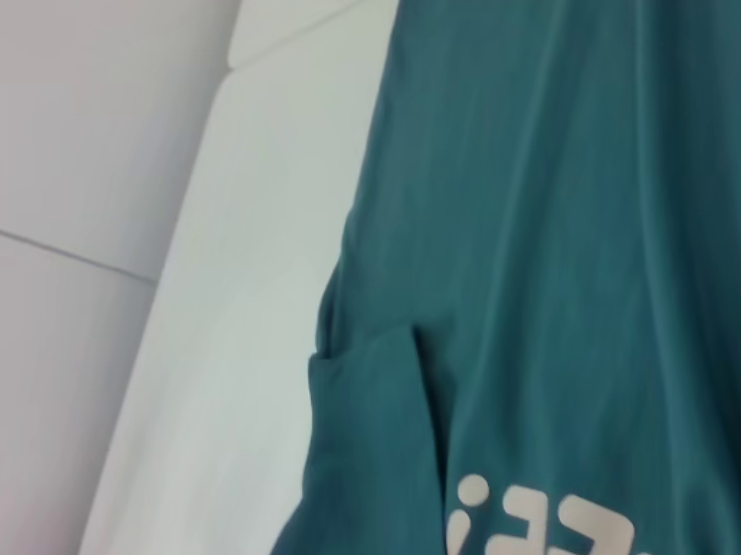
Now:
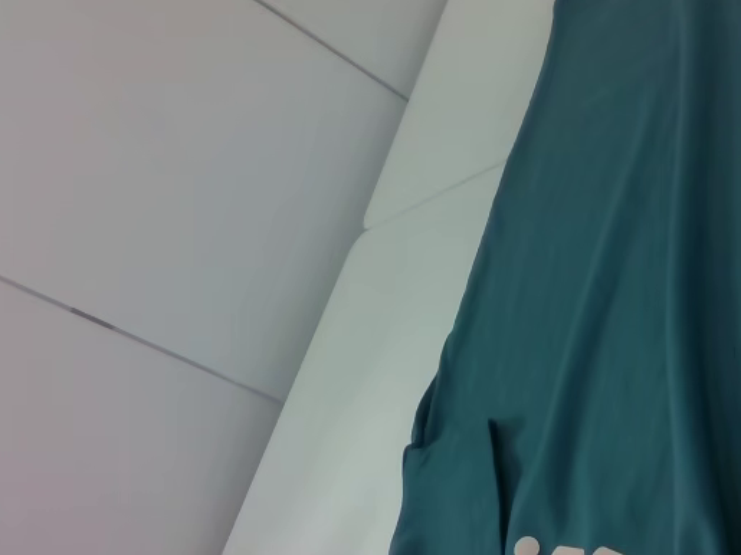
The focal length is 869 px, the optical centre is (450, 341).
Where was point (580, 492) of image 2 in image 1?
[535, 421]
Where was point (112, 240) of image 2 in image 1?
out of view
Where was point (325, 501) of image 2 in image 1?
[219, 408]
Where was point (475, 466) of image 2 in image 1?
[398, 382]
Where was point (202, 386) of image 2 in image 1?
[56, 271]
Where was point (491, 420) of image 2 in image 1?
[414, 325]
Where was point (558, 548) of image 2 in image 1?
[512, 488]
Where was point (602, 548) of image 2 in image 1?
[571, 497]
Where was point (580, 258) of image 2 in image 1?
[510, 114]
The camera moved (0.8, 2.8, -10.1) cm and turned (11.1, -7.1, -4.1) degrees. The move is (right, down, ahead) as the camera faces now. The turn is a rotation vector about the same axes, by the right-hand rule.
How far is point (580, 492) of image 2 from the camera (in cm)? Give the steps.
Same point in image 1: (535, 421)
Lens distortion: small
Without the rotation = (535, 421) rotated by (-11.1, 7.1, 4.1) degrees = (639, 610)
Shift in y = 610 - 492 = 118 px
Pixels from centre = 610 - 341 = 269 px
Depth = (focal length * move down - pixels from centre * move ahead) / shift = (869 * 2.8 - 269 * (-10.1)) / 118 = (2433.2 - (-2716.9)) / 118 = 5150.1 / 118 = 43.6 cm
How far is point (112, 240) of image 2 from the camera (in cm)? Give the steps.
Same point in image 1: out of view, so can't triangulate
Depth: about 93.8 cm
